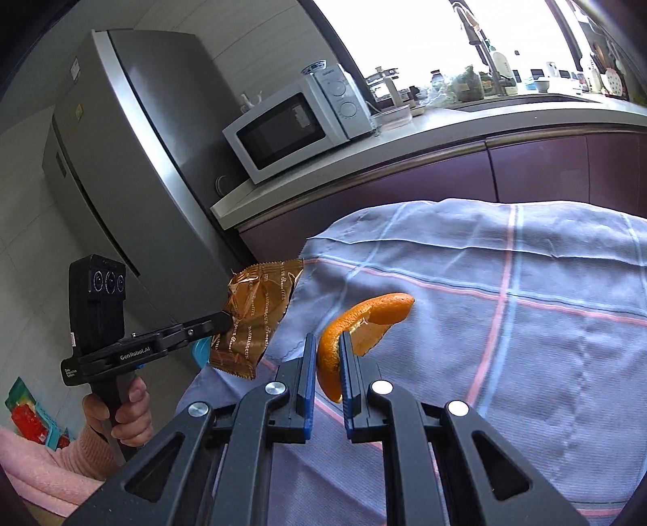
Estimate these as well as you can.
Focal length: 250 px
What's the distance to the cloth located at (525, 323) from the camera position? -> The camera is 14.3 cm from the cloth located at (525, 323).
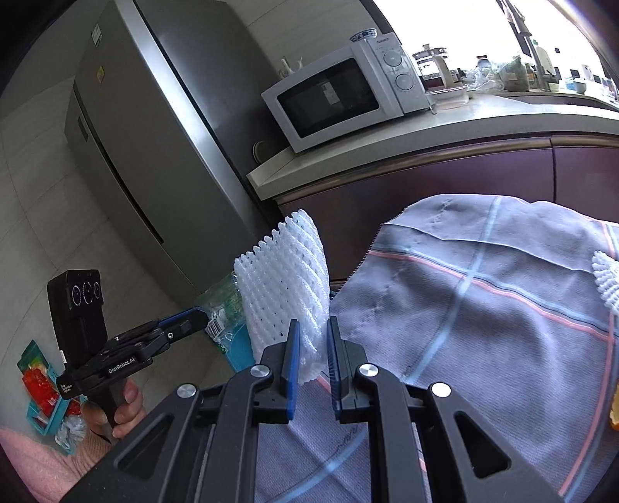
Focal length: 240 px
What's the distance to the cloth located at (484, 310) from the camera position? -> The camera is 15.0 cm from the cloth located at (484, 310).
